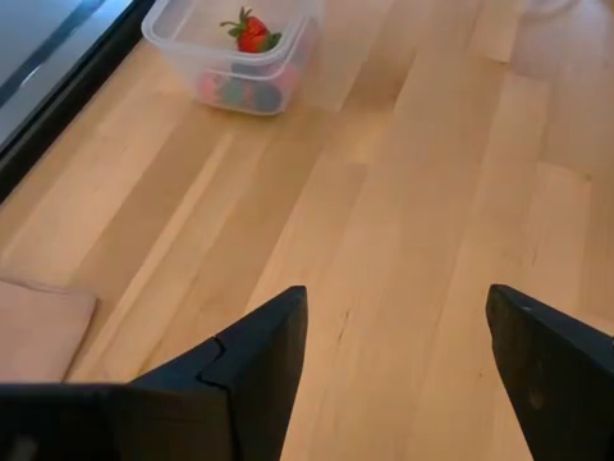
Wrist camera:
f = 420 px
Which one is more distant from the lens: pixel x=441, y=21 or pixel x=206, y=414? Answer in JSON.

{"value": "pixel x=441, y=21"}

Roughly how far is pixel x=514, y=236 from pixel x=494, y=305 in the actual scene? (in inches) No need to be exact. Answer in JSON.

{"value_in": 10}

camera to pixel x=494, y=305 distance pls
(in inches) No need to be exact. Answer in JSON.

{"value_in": 4}

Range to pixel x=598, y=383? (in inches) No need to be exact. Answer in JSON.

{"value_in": 2}

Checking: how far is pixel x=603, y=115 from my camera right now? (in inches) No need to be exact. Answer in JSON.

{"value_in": 14}

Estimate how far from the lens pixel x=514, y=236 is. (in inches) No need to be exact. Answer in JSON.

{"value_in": 12}

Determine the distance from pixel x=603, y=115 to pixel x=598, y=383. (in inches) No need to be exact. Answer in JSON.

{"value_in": 16}

